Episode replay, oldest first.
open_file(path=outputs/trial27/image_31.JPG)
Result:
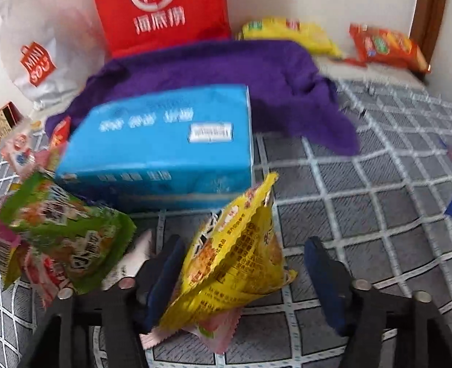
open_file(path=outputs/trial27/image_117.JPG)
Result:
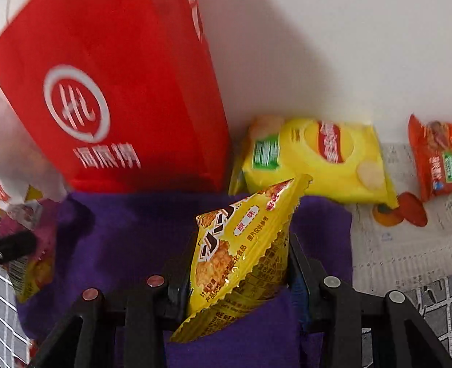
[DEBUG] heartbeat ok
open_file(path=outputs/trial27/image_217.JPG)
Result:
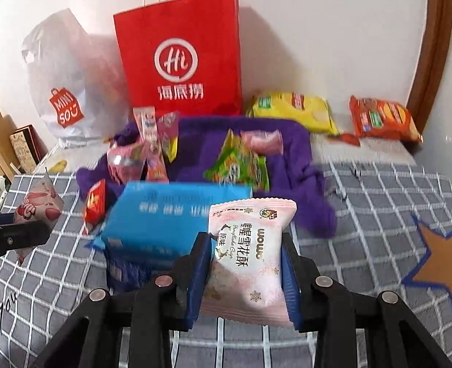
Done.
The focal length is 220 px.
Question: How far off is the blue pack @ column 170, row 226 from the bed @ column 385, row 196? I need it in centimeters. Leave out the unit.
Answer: 30.8

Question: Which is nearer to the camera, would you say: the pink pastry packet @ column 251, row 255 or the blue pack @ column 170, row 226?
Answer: pink pastry packet

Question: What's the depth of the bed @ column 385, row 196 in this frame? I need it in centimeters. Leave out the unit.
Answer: 28.3

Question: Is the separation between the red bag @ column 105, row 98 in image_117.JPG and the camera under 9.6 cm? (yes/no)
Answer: no

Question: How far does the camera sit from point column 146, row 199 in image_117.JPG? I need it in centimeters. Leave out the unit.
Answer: 23.9

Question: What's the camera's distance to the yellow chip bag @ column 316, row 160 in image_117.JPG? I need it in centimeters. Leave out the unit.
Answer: 22.1

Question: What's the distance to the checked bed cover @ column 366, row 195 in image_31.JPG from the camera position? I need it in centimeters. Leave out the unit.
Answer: 15.1

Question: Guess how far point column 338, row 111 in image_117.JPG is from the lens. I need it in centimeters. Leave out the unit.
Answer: 25.9

